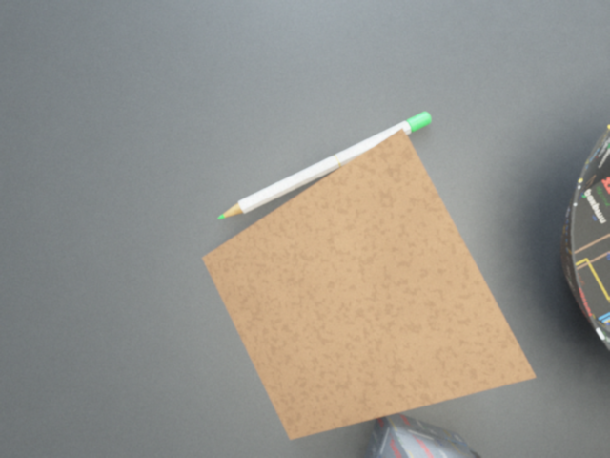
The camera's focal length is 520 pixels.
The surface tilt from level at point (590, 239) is 0 degrees.
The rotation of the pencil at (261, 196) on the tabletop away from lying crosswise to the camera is 26 degrees.
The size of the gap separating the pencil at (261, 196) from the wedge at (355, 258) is 0.011 meters.
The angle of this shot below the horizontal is 85 degrees.
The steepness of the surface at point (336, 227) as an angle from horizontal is 39 degrees.
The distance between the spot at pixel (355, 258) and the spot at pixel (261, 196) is 0.082 meters.
